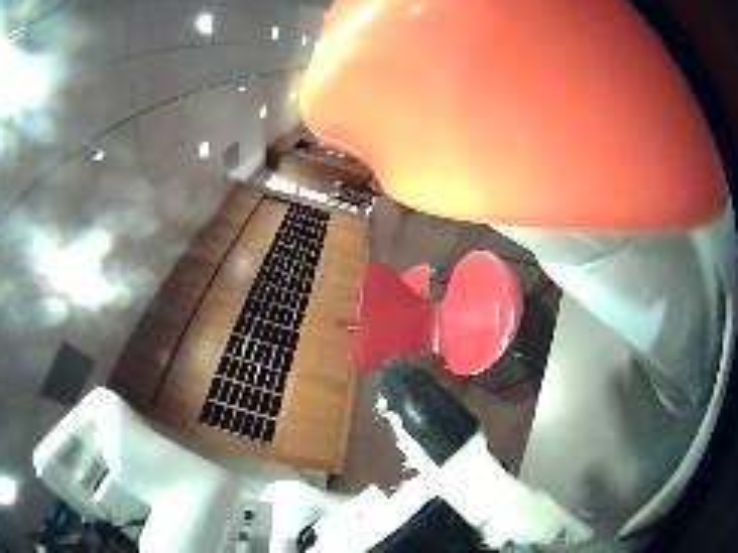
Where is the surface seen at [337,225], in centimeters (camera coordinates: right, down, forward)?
(-58.9, -99.3, 435.6)

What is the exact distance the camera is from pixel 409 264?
8.107 feet

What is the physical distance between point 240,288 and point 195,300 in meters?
0.675

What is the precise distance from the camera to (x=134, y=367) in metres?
1.744

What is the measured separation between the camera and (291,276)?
3.423 meters

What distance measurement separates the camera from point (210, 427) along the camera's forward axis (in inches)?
72.79

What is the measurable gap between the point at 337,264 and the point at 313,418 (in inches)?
93.43

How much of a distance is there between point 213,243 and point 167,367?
6.764 feet

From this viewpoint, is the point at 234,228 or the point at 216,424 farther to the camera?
the point at 234,228

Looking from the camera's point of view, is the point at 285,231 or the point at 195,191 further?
the point at 285,231

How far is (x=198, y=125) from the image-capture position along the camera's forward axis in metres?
2.140

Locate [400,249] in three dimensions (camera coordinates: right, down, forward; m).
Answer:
(0.390, -0.328, 2.821)

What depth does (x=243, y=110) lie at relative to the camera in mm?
2984

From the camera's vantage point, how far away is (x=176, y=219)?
246.4cm

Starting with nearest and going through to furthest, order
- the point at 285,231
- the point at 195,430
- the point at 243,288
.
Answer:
the point at 195,430 → the point at 243,288 → the point at 285,231

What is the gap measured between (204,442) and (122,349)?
1666 millimetres

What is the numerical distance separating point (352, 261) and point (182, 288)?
2.734m

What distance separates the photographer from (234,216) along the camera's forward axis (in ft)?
11.842

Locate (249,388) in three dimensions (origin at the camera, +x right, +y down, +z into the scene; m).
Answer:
(-1.361, 1.341, 2.298)

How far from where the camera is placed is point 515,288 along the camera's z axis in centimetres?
67.1

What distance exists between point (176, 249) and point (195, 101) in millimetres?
2141

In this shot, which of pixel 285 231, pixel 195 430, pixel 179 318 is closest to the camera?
pixel 195 430

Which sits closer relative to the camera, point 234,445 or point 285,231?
point 234,445
